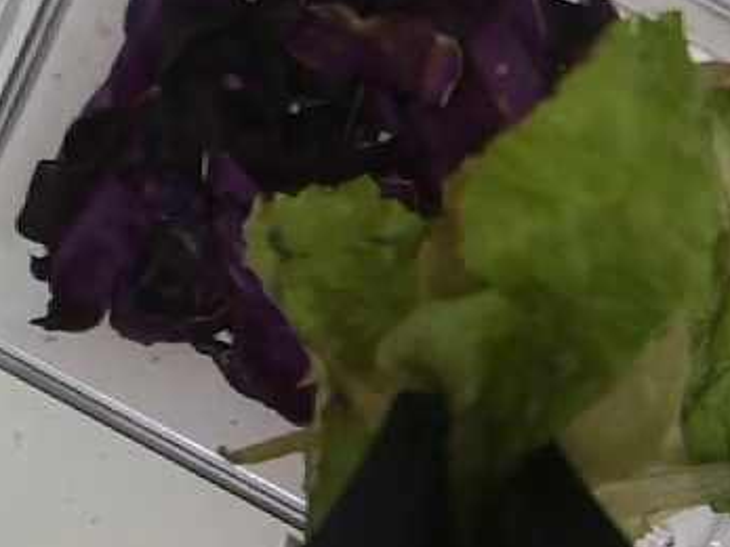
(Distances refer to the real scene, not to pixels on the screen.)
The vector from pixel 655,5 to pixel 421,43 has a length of 5.4 cm.
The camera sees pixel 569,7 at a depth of 22.0 cm.
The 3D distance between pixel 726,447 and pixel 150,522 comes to 14.7 cm.
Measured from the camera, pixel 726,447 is 22.5 cm away.
